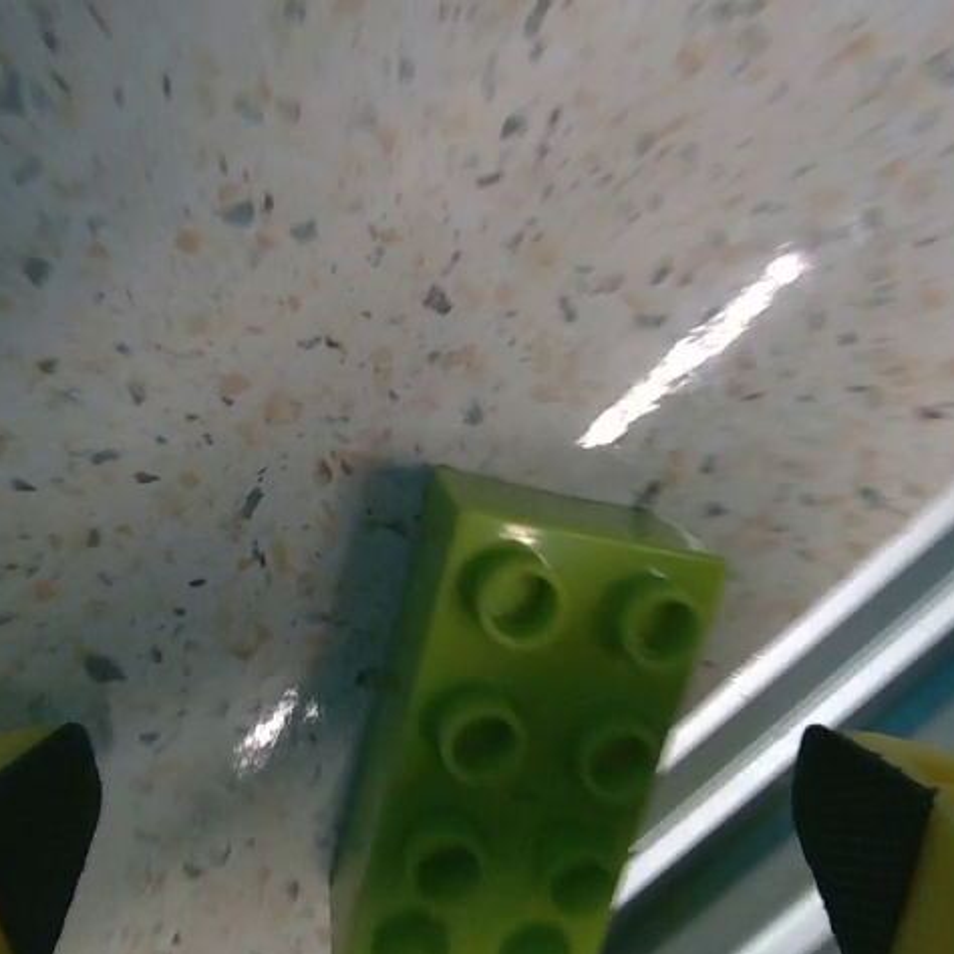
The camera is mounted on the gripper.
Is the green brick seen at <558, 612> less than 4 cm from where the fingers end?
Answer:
yes
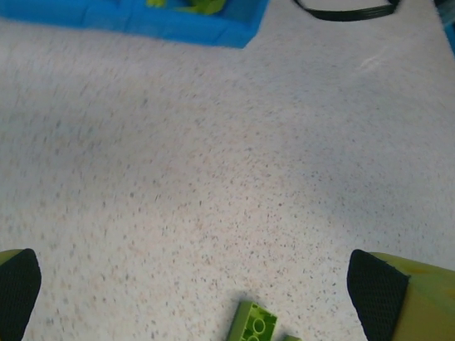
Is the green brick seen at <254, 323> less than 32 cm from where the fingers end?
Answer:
yes
